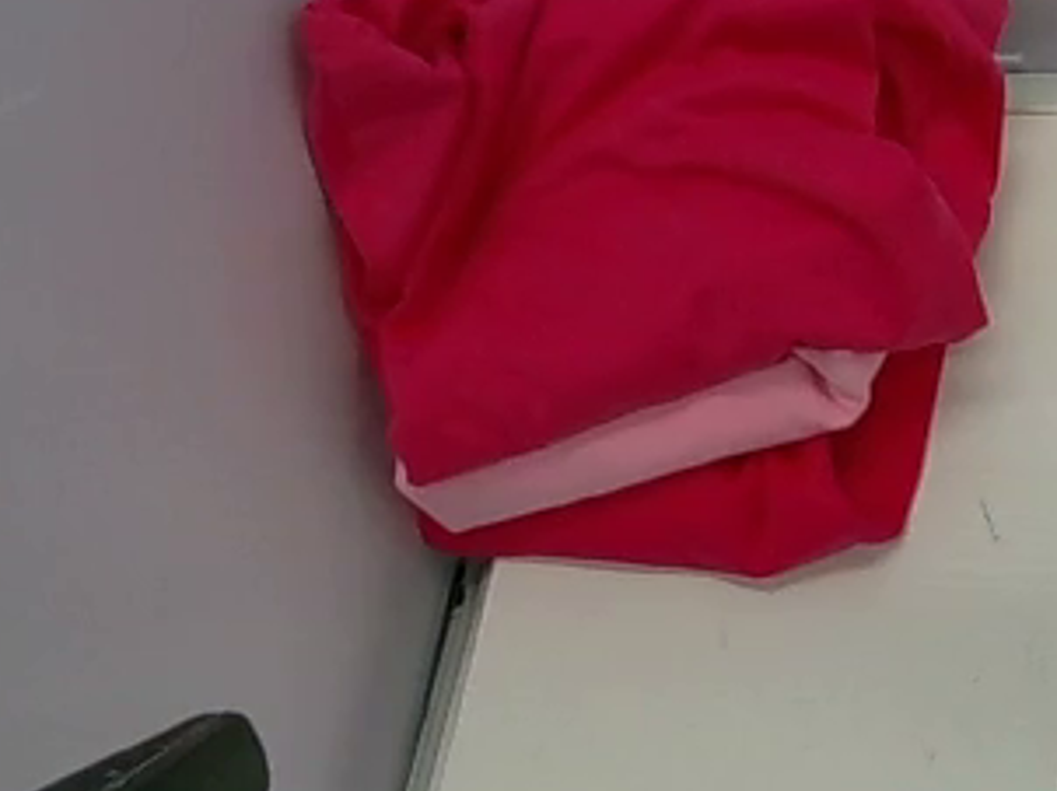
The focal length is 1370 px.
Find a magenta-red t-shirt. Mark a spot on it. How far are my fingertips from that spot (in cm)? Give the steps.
Where the fingertips would meet: at (663, 741), depth ~ 14.9 cm
Magenta-red t-shirt: at (663, 250), depth ~ 45.3 cm
Ahead = object depth - fingertip depth = 45.3 - 14.9 = 30.4 cm
Right of the fingertips ~ -1.1 cm
Down from the fingertips ~ -12.8 cm
Straight-line distance = sqrt(ahead**2 + right**2 + down**2) = sqrt(30.4**2 + (-1.1)**2 + (-12.8)**2) = 33.0 cm
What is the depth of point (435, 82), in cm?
43.9
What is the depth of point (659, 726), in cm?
50.6
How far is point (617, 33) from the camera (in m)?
0.473
